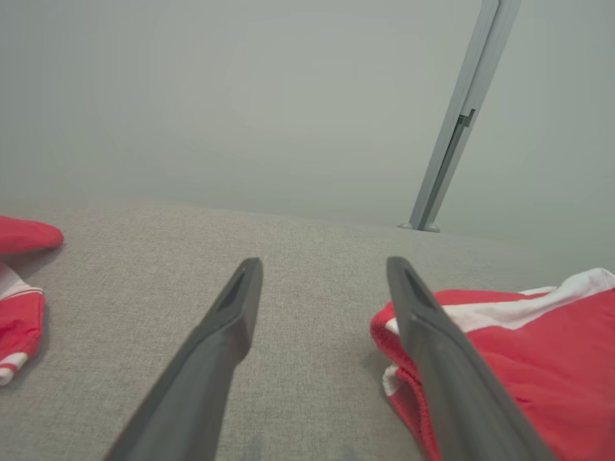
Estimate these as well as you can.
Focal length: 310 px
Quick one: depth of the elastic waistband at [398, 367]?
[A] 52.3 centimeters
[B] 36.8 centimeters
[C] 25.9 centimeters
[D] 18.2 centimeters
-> D
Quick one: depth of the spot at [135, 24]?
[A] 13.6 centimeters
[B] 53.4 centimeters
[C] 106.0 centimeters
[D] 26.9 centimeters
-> B
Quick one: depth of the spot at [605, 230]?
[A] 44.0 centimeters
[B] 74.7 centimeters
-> B
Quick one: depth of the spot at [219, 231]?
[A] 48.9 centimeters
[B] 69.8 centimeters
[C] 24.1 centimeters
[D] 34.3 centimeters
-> D
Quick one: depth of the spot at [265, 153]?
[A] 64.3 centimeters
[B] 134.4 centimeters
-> A
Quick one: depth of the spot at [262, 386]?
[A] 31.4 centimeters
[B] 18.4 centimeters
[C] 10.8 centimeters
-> B
